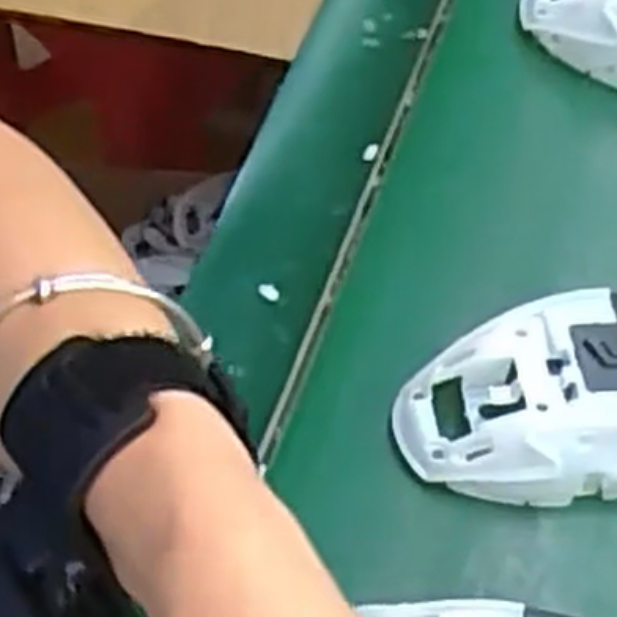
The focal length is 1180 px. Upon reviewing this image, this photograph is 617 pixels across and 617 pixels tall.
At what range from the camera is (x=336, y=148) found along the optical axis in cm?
47.5

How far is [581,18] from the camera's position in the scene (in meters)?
0.50

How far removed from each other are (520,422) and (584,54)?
0.639 feet

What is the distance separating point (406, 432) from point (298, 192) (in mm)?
114

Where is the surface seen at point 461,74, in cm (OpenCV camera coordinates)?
(6.7, -10.1, 52.1)

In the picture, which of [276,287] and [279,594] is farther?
[276,287]

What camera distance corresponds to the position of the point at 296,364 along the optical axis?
42.3 centimetres

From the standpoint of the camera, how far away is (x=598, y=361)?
38.2 cm

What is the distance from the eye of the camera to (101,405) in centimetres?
26.0

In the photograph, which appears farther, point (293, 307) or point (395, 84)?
point (395, 84)

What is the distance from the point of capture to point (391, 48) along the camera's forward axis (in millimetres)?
511

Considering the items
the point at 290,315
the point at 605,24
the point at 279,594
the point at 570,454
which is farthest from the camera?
the point at 605,24

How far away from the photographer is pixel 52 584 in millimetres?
267

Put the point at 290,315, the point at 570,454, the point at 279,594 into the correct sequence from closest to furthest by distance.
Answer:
the point at 279,594 < the point at 570,454 < the point at 290,315

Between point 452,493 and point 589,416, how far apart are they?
0.05 metres

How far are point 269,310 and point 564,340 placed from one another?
10.8 centimetres

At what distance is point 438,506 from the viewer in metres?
0.40

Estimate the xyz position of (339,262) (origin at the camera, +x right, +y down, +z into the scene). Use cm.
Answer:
(1.2, -1.7, 45.2)

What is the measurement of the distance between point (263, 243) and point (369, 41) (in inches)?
4.70

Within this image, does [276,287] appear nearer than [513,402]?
No

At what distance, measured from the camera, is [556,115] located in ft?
1.67

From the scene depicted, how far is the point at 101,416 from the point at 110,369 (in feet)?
0.04

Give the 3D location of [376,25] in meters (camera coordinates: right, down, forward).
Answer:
(0.030, -0.121, 0.518)
